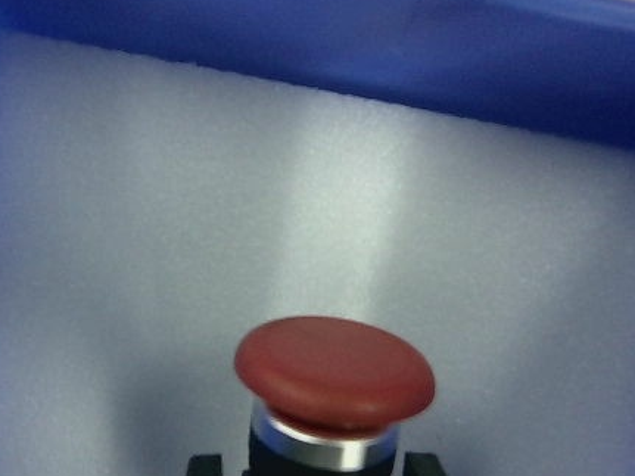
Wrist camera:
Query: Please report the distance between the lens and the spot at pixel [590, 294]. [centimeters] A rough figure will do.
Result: From the viewpoint of this photo, the spot at pixel [590, 294] is 18cm away.
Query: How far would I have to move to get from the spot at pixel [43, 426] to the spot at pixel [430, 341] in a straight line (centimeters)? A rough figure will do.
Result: Measured in 3D, the distance from the spot at pixel [43, 426] to the spot at pixel [430, 341] is 11cm.
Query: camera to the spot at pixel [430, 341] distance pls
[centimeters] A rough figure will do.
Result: From the viewpoint of this photo, the spot at pixel [430, 341] is 18cm away.
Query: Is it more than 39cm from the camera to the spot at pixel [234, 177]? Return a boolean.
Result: false
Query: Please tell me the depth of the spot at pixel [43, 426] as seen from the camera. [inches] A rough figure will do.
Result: The spot at pixel [43, 426] sits 7in from the camera.
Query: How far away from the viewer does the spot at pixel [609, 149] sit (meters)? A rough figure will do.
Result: Measured from the camera, the spot at pixel [609, 149] is 0.18m away.
